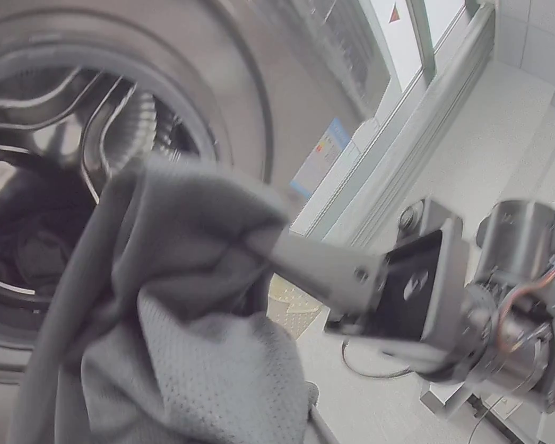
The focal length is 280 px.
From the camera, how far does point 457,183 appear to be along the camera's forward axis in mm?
2082

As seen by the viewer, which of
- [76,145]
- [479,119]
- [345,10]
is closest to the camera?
[345,10]

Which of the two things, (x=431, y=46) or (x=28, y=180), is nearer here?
(x=28, y=180)

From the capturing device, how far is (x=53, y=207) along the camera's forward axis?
42.3 centimetres

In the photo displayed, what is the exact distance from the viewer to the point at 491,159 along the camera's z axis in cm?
196.6

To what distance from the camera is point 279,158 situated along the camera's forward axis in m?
0.343

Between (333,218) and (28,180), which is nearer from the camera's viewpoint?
(28,180)

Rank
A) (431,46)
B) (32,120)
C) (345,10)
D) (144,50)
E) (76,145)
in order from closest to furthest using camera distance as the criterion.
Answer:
(144,50) < (345,10) < (32,120) < (76,145) < (431,46)

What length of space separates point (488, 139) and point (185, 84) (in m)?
2.653

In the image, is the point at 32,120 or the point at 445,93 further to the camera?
the point at 445,93

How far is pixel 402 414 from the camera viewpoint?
1.130 meters

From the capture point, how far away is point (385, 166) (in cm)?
191.4

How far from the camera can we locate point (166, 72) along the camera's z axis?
0.208 m

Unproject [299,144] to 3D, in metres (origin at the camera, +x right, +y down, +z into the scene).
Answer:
(0.028, -0.100, 0.349)

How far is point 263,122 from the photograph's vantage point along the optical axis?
0.300 m

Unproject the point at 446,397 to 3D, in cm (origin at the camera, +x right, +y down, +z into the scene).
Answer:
(99.6, 99.5, 124.9)

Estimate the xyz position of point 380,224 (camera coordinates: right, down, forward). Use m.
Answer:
(0.852, 0.008, 2.221)

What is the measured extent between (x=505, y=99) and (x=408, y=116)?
3.578 feet

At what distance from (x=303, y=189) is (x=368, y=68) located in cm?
19.4

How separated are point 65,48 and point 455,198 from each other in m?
2.526

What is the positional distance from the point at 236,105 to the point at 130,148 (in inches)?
13.05

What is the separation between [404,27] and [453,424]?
98.95 inches

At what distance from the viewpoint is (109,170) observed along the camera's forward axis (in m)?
0.472
